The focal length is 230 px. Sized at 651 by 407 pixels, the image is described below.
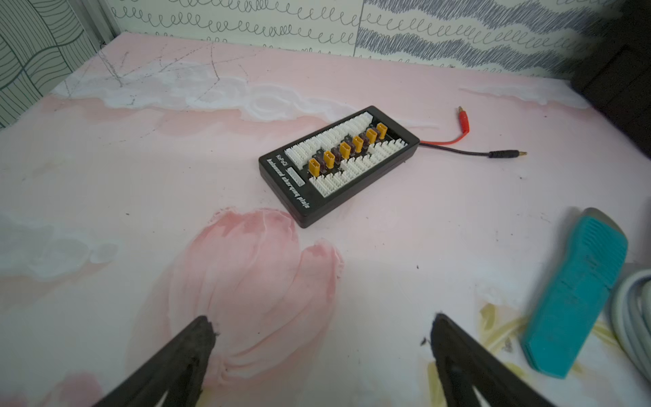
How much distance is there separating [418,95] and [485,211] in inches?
6.91

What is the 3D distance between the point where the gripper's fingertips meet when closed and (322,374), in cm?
5.3

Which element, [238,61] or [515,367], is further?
[238,61]

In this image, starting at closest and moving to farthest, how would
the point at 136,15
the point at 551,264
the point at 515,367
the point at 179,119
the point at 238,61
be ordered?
the point at 515,367 < the point at 551,264 < the point at 179,119 < the point at 238,61 < the point at 136,15

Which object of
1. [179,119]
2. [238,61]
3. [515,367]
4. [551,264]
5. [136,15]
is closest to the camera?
[515,367]

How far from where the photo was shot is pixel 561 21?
0.351 meters

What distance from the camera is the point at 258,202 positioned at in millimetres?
188

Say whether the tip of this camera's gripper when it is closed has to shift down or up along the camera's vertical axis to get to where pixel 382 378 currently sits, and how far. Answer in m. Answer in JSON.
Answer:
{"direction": "down", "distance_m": 0.045}

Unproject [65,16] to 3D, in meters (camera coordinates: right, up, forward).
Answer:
(-0.351, 0.233, 0.311)

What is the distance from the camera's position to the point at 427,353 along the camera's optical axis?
0.138 meters

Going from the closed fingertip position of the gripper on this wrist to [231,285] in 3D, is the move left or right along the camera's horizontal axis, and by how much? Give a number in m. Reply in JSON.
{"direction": "left", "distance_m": 0.060}

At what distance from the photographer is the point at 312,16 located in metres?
0.348

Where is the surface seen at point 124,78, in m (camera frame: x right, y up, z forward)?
(-0.233, 0.132, 0.270)

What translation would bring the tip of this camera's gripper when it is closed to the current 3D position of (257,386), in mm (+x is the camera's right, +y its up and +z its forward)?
(-35, -44, 27)

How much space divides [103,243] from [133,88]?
0.622ft

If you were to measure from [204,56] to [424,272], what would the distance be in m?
0.364

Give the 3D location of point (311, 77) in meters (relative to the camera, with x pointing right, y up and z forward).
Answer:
(-0.014, 0.154, 0.310)

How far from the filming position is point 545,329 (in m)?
0.144

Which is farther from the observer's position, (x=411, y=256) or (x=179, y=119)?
(x=179, y=119)

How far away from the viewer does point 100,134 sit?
216mm

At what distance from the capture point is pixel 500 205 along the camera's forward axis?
0.691ft

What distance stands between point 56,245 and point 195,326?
0.151 m

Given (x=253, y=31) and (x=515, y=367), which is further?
(x=253, y=31)

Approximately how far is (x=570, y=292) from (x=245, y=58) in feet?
1.333

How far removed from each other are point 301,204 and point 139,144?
16.9 centimetres

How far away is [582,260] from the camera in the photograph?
169 millimetres

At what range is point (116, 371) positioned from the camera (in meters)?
0.121
